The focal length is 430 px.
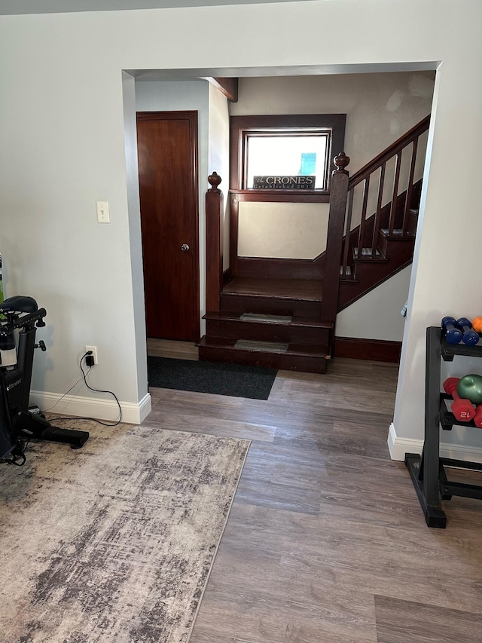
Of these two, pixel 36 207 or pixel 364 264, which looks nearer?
pixel 36 207

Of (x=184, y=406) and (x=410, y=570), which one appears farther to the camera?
(x=184, y=406)

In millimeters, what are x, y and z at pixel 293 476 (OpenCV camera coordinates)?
(275, 812, 2262)

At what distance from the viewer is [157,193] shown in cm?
396

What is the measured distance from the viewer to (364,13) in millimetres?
1933

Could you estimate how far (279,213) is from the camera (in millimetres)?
4477

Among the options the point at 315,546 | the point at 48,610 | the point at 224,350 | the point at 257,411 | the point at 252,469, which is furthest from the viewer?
the point at 224,350

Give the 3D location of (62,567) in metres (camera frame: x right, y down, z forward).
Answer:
(-0.70, 0.96, 1.68)

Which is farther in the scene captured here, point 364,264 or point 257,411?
point 364,264

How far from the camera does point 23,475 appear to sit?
2.23 m

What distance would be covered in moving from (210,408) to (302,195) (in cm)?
250

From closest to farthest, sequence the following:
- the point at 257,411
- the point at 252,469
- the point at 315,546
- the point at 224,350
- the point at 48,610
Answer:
the point at 48,610 → the point at 315,546 → the point at 252,469 → the point at 257,411 → the point at 224,350

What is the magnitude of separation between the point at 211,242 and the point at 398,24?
2232 mm

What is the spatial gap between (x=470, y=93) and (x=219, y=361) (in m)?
2.59

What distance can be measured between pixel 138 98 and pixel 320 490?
3.46 m

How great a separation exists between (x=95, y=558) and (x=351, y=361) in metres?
2.71

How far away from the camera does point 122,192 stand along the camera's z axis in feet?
7.82

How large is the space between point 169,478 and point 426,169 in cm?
202

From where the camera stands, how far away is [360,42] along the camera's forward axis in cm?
197

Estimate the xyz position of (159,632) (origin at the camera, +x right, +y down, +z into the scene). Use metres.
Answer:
(-0.27, 1.04, 1.43)

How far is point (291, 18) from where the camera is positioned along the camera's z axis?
1998mm

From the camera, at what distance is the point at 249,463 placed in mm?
2359

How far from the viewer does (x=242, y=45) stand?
2.06 metres
